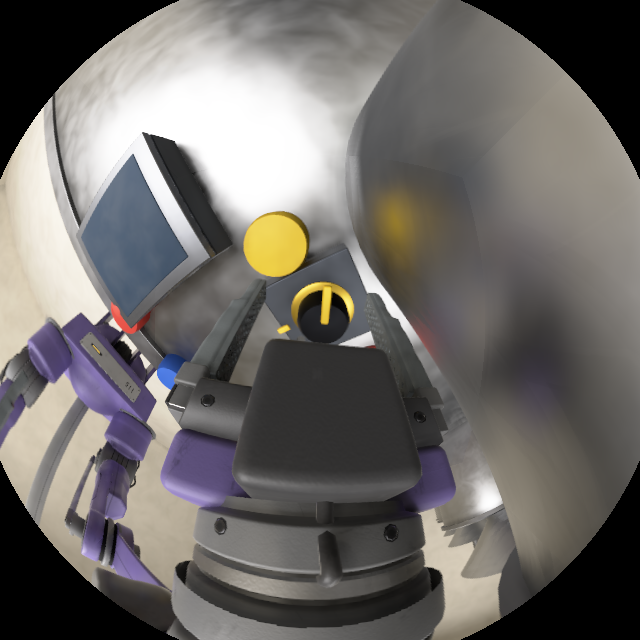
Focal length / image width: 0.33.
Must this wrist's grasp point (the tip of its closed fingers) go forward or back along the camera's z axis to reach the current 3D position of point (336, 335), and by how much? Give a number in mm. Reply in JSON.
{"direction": "forward", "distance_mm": 53}

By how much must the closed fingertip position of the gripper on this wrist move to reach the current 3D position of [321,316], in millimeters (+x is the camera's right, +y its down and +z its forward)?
(4, 17, 36)

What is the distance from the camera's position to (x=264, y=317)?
0.918 feet

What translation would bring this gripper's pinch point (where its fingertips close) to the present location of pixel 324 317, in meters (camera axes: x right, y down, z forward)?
(0.007, 0.018, 0.036)

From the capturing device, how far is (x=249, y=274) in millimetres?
247

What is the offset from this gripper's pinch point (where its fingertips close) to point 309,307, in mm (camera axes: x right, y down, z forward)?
(-8, 8, 39)

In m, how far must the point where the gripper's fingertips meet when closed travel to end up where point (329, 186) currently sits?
0.13

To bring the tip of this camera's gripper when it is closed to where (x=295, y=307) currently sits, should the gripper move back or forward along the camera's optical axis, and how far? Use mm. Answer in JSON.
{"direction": "forward", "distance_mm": 67}

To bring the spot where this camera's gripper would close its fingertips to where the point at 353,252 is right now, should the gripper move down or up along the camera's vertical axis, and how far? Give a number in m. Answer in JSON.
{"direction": "up", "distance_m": 0.059}

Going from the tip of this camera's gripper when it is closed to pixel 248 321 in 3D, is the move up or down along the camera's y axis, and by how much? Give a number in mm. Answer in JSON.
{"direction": "down", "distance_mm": 21}

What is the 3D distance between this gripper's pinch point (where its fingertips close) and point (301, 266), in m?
0.07

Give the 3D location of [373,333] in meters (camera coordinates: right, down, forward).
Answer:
(0.036, 0.009, 0.140)

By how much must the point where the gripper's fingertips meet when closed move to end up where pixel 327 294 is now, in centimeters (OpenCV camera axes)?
(1.0, -0.3, 2.3)

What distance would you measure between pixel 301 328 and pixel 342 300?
0.05 metres

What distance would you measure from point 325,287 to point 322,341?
0.210ft

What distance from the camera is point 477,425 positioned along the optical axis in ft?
0.20

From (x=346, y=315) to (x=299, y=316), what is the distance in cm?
4.8

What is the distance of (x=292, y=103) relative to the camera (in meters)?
0.14

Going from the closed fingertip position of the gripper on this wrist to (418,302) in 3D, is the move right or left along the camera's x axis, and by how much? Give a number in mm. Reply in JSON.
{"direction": "right", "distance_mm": 52}

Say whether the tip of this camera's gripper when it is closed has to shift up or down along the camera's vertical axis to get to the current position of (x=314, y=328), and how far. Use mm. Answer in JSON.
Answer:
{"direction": "down", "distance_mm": 29}
